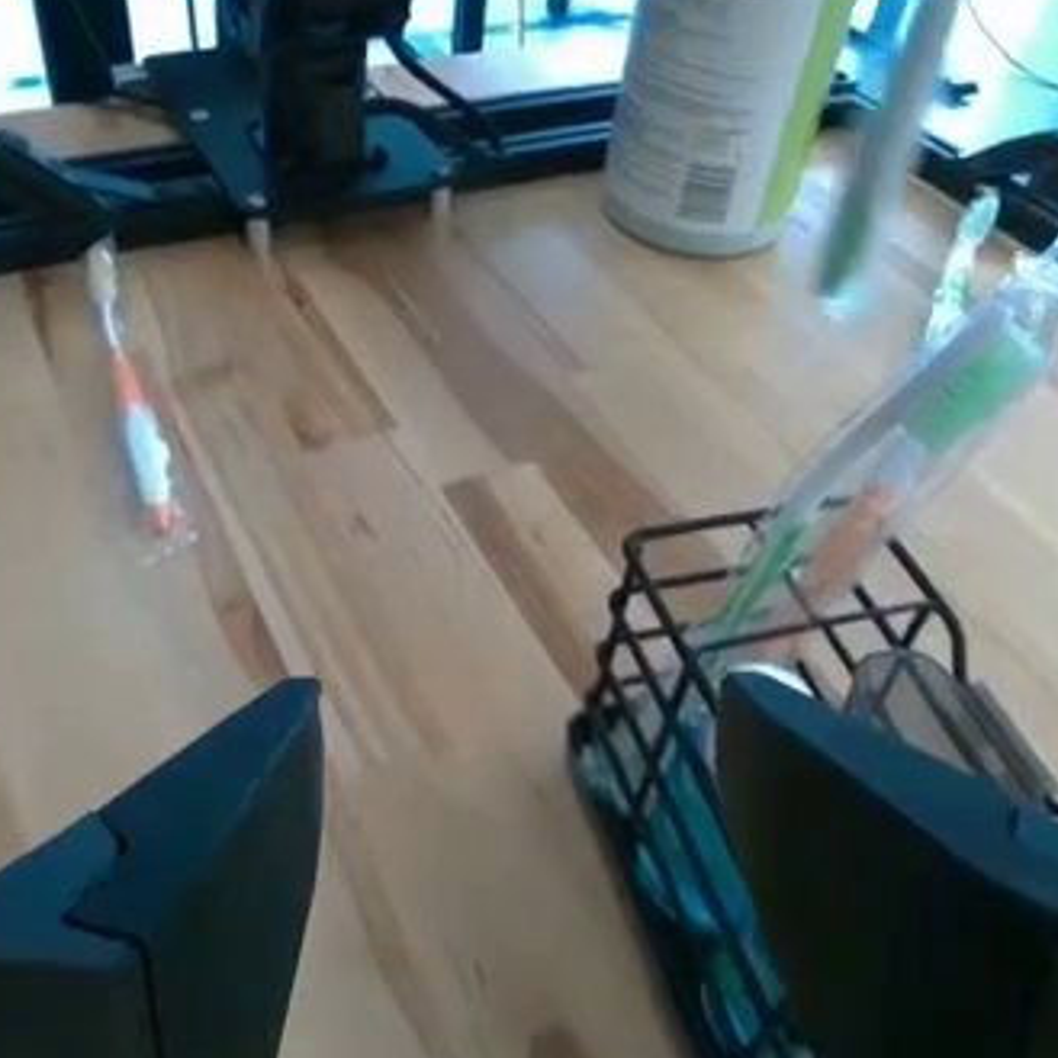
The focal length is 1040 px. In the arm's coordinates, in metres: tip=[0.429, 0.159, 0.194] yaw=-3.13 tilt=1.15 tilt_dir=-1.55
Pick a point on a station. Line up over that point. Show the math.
Station: at (676, 802)
Spot straight below the gripper: below the image
Offset right in the image ≈ 0.049 m
Offset up in the image ≈ 0.077 m
Image right, in the arm's axes = (cos(yaw), sin(yaw)) = (cos(-3.13), sin(-3.13)) = (-1.000, -0.012)
Image up, in the arm's axes = (-sin(yaw), cos(yaw)) = (0.012, -1.000)
Move = offset right * image right + offset up * image up = 0.049 * (-1.000, -0.012) + 0.077 * (0.012, -1.000) = (-0.048, -0.078) m
Goal = tip + move = (0.429, 0.159) + (-0.048, -0.078) = (0.381, 0.081) m
Distance to move = sqrt((-0.048)^2 + (-0.078)^2) = 0.092 m
Lined up already (within 0.02 m)? 0.092 >= 0.02, so no
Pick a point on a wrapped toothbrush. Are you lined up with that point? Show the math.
Wrapped toothbrush: at (136, 438)
Spot straight below the gripper: below the image
Offset right in the image ≈ -0.139 m
Offset up in the image ≈ 0.270 m
Image right, in the arm's axes = (cos(yaw), sin(yaw)) = (cos(-3.13), sin(-3.13)) = (-1.000, -0.012)
Image up, in the arm's axes = (-sin(yaw), cos(yaw)) = (0.012, -1.000)
Move = offset right * image right + offset up * image up = -0.139 * (-1.000, -0.012) + 0.270 * (0.012, -1.000) = (0.142, -0.268) m
Goal = tip + move = (0.429, 0.159) + (0.142, -0.268) = (0.571, -0.109) m
Distance to move = sqrt(0.142^2 + (-0.268)^2) = 0.303 m
Lined up (within 0.02 m)? 0.303 >= 0.02, so no
